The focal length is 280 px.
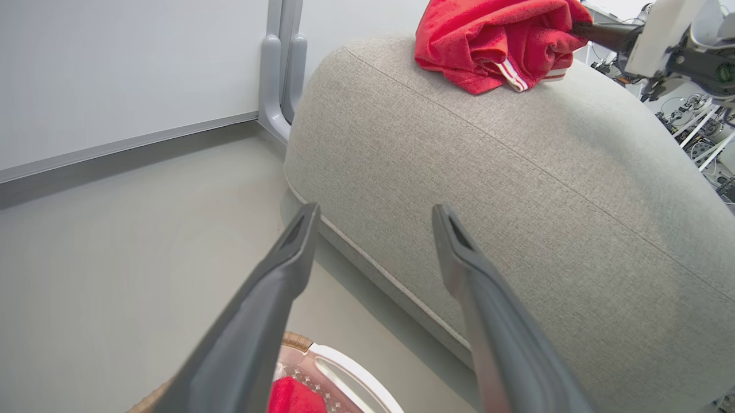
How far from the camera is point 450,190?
0.282 m

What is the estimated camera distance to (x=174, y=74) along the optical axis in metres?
0.453

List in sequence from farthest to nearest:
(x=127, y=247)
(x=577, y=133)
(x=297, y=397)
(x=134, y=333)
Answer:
(x=127, y=247) → (x=134, y=333) → (x=577, y=133) → (x=297, y=397)

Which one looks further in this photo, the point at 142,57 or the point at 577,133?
the point at 142,57

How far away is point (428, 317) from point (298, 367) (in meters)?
0.177

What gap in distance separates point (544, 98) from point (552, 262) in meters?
0.190

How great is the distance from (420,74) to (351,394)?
0.340 metres

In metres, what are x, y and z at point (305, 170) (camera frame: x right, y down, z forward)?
(-0.088, -0.071, 0.394)

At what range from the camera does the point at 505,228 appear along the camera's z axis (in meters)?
0.266

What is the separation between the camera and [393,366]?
1.408ft

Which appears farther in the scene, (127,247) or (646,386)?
(127,247)

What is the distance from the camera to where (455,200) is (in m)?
0.282

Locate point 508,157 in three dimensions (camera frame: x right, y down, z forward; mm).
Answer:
(133, -60, 263)

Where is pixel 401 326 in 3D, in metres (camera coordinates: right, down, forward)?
(0.058, 0.185, 0.479)

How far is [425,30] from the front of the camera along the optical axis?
291 mm

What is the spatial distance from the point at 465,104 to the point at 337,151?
0.509 feet

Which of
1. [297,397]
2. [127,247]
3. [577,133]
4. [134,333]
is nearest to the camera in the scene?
[297,397]

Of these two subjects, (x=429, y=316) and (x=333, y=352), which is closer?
(x=333, y=352)

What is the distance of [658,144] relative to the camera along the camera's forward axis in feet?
1.052

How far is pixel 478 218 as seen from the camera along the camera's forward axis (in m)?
0.276

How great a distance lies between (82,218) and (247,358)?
1.847 ft

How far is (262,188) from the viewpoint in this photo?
0.592 m

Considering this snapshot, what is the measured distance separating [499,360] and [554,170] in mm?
251
